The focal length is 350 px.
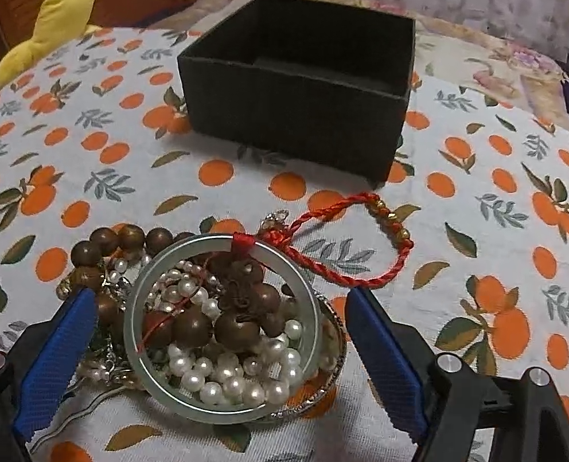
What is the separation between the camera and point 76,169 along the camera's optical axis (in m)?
0.201

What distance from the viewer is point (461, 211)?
186 millimetres

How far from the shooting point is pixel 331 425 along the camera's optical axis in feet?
0.405

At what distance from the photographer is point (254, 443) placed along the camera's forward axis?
0.118 metres

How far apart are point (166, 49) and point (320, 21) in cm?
15.7

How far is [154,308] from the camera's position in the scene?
0.117m

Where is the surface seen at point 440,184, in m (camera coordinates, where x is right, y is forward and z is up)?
(0.095, 0.198, 0.025)

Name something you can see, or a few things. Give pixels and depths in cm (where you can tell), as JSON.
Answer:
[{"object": "pearls", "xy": [223, 375], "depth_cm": 11.0}, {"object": "black box", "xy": [295, 91], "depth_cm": 16.8}, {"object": "pale bangle", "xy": [223, 328]}]

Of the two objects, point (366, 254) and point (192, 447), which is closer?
point (192, 447)

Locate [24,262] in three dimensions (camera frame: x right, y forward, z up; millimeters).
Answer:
(-142, 158, -22)

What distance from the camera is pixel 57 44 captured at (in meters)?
0.438

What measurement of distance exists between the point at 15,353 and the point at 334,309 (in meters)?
0.120

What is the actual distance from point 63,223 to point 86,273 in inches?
2.89

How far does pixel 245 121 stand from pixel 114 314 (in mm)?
130

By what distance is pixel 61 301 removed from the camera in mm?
147

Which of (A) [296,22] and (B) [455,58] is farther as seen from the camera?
(B) [455,58]

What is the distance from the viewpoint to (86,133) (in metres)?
0.222

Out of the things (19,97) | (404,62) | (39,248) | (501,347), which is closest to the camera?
(501,347)
